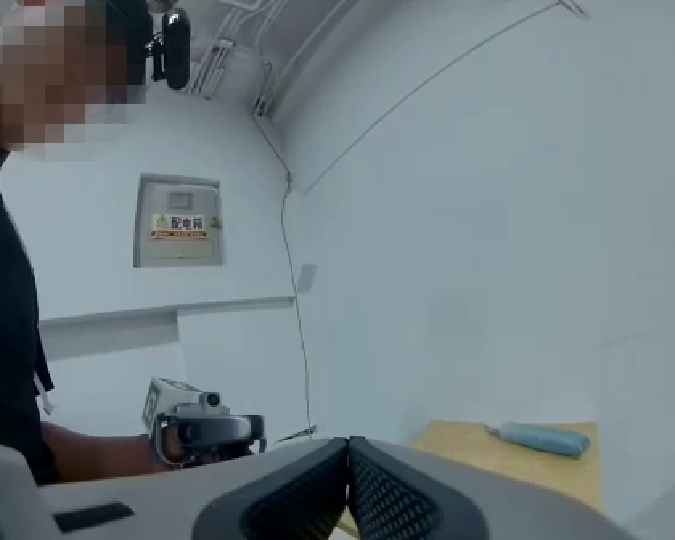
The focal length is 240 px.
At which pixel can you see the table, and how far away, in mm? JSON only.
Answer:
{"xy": [473, 452], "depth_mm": 509}

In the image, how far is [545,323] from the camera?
0.577 metres

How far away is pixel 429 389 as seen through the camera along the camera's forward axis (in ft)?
2.799

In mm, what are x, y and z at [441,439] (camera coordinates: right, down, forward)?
(352, 564, 646)

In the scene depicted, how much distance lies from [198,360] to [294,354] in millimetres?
526

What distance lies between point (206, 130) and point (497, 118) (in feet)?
5.379

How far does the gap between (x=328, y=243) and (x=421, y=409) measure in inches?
38.09

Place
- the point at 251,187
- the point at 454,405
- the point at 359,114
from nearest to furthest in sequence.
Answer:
the point at 454,405, the point at 359,114, the point at 251,187

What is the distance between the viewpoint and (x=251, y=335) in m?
1.229

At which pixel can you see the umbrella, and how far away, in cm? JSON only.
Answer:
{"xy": [544, 437], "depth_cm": 40.4}

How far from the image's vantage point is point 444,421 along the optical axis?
0.782m

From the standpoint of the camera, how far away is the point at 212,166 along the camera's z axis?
141.6 centimetres

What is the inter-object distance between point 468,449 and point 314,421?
3.066ft

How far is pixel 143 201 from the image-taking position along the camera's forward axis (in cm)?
112.5

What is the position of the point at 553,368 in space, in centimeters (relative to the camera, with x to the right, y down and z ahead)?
(66.3, 27.2, 53.6)

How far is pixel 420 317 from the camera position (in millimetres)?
919

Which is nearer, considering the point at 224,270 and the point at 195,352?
the point at 195,352

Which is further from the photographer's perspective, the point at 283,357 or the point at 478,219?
the point at 283,357

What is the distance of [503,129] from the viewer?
70.5cm
